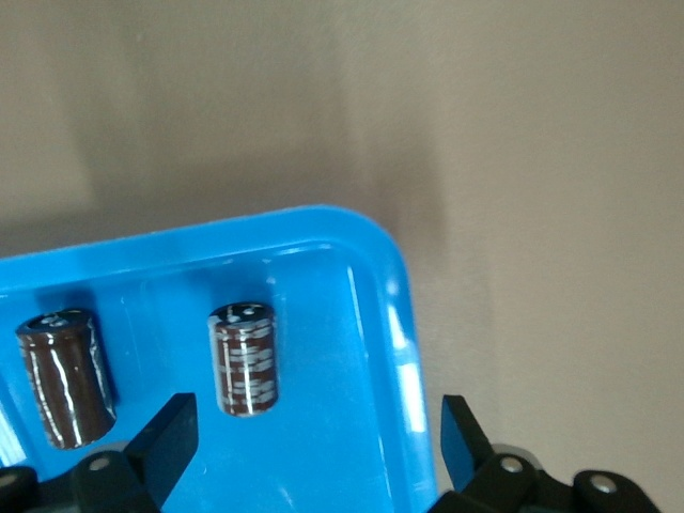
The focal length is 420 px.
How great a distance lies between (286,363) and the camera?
21.4 cm

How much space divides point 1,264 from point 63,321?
0.04m

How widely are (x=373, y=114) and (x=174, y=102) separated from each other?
0.09 metres

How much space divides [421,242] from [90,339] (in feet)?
0.54

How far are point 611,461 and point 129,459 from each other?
0.815 feet

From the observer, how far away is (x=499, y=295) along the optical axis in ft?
0.67

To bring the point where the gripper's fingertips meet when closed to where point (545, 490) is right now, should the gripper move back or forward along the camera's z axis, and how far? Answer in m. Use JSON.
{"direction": "back", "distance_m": 0.064}

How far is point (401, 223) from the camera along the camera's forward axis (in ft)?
0.64

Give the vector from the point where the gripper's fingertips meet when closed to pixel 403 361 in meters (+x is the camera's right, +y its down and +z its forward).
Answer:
(0.035, -0.019, 0.013)

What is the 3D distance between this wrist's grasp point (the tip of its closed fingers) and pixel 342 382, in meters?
0.05

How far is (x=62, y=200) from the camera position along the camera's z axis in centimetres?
19.3

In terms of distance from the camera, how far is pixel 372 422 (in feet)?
0.73

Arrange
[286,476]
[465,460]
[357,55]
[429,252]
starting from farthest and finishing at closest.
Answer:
[286,476], [429,252], [357,55], [465,460]

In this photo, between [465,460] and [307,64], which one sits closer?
[465,460]

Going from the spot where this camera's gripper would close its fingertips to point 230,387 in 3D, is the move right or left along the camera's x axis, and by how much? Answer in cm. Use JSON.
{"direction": "left", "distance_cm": 4.2}

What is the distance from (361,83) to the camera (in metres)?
0.18

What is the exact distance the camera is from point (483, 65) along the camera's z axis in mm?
177

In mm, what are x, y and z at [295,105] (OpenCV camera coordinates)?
(-22, -68, 182)

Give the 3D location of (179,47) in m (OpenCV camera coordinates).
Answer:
(-0.071, -0.091, 0.175)

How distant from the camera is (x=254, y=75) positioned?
7.01 inches

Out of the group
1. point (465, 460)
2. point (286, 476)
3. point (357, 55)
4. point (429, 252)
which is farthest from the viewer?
point (286, 476)

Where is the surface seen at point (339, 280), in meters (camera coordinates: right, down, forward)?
(-0.003, 0.009, 0.201)

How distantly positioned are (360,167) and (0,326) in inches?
7.78

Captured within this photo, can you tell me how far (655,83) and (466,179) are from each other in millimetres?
89

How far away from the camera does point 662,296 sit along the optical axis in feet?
0.67

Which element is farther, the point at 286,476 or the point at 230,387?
the point at 286,476

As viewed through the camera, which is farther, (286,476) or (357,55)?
(286,476)
